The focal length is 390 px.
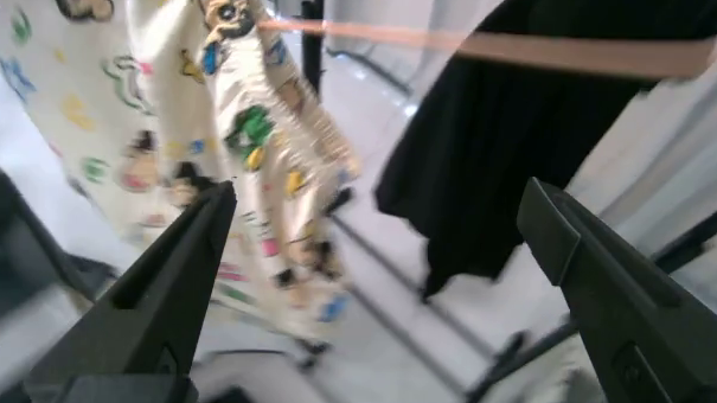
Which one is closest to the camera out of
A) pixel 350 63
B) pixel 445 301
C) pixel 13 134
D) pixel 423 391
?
pixel 423 391

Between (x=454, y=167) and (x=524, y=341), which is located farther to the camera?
(x=524, y=341)

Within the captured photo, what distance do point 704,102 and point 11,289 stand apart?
146.6cm

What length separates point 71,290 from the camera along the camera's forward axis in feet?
1.203

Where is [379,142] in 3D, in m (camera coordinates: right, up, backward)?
(0.089, 0.244, -1.604)

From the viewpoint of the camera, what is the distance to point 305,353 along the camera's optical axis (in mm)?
1058

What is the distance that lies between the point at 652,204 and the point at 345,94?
1236 millimetres

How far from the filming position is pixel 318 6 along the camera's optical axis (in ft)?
2.435

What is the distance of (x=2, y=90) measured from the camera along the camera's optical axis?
1.514 metres

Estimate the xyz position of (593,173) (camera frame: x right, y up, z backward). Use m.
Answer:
(0.833, 0.099, -1.367)

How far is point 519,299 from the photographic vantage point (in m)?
1.225

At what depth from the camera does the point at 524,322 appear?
46.21 inches

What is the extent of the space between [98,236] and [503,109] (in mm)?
1254

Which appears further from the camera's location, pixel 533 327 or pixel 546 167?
pixel 533 327

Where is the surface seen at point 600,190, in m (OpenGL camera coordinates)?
(0.844, 0.039, -1.344)

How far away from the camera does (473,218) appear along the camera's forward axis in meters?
0.646

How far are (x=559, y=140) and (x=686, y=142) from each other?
84.3 centimetres

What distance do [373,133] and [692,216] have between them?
1118 mm

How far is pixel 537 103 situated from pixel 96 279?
1.176m

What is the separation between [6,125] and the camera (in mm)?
1418

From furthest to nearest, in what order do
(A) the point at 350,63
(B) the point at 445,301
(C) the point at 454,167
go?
(A) the point at 350,63, (B) the point at 445,301, (C) the point at 454,167

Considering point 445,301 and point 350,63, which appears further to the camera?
point 350,63

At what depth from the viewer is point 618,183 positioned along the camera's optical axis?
1274 millimetres
